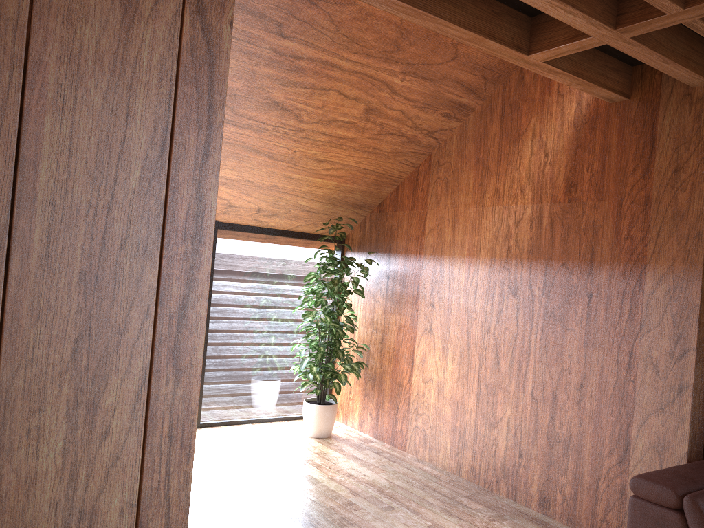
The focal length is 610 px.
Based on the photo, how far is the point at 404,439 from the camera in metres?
4.43

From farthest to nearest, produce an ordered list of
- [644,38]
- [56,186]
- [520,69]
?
[520,69]
[644,38]
[56,186]

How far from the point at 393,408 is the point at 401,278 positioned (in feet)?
3.18

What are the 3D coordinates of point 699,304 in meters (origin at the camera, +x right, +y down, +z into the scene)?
(1.56, 0.17, 2.83)

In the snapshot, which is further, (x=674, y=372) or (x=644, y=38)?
(x=674, y=372)

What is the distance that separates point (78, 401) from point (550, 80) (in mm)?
3214

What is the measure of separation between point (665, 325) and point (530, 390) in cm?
90

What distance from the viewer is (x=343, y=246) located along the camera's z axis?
5244 millimetres

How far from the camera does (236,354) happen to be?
15.6ft

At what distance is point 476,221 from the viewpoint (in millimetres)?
4012

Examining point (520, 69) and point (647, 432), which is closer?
point (647, 432)

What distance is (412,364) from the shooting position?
14.5ft

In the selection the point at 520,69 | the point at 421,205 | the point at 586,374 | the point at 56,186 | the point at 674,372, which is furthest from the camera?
the point at 421,205

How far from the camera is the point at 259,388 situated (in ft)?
16.0

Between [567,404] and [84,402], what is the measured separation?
273cm

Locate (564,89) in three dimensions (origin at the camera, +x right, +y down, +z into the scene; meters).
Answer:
(1.17, -1.03, 3.53)

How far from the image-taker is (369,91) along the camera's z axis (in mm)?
3698

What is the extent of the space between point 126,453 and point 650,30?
233cm

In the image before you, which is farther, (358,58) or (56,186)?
(358,58)

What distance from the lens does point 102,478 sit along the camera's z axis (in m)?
1.31

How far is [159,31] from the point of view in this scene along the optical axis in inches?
52.6

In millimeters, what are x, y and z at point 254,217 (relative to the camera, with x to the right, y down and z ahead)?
(-819, -381, 4655)

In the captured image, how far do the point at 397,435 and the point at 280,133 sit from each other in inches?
91.4
